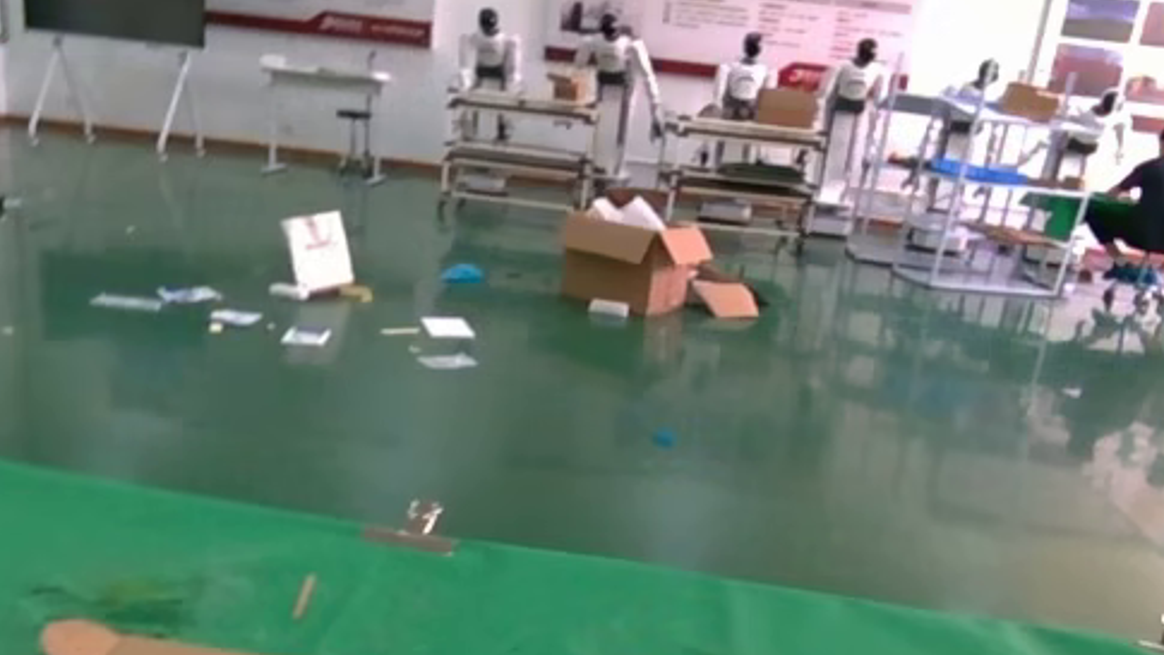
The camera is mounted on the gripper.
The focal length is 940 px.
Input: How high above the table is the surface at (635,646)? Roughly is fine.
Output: approx. 0 in
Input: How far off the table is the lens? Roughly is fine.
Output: approx. 14 in
